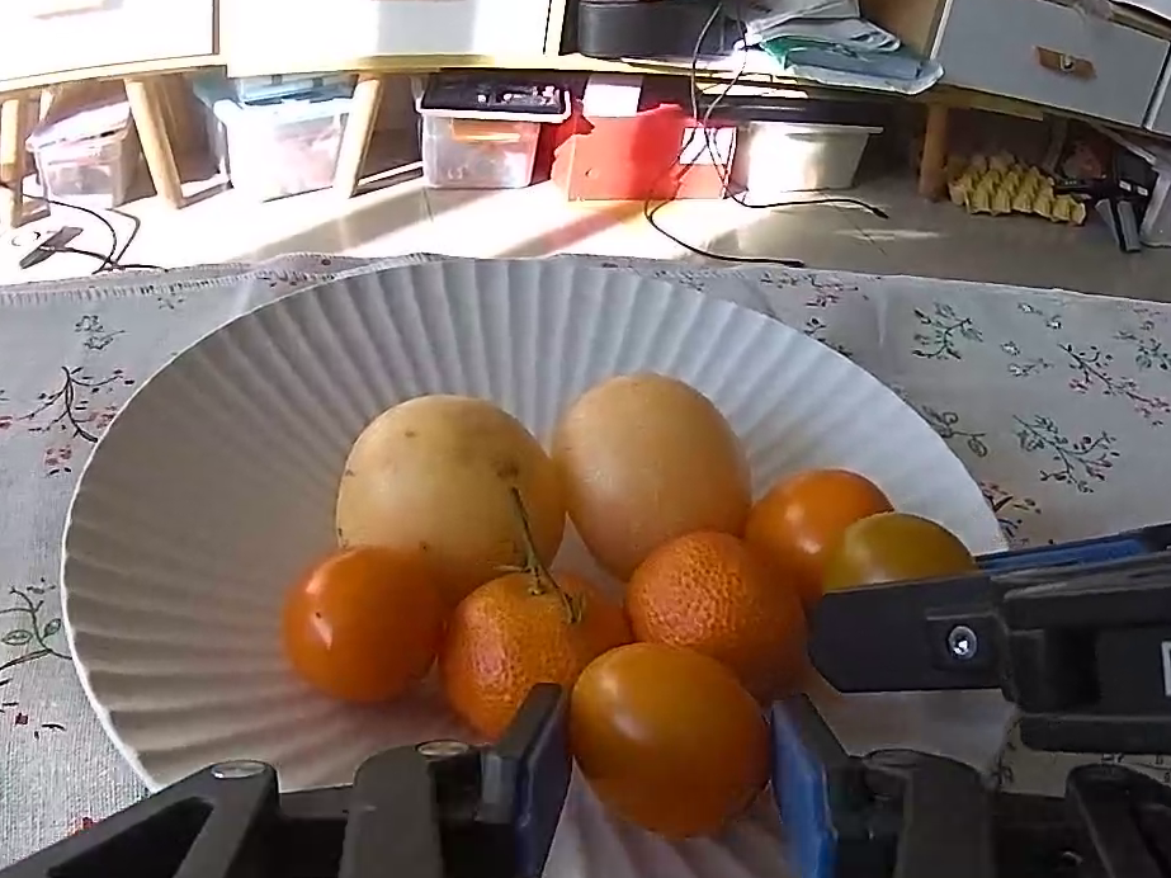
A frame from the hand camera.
What distance separates the orange tomato-like fruit near [666, 733] from the camera?
A. 0.198 meters
B. 0.114 meters
B

Ignore everything else; how wide is the orange tomato-like fruit near [666, 733]?
A. 0.027 meters
B. 0.046 meters
A

Need depth of the white ribbed plate near [201, 504] from the camera.
A. 0.153 meters
B. 0.306 meters
C. 0.612 meters
A

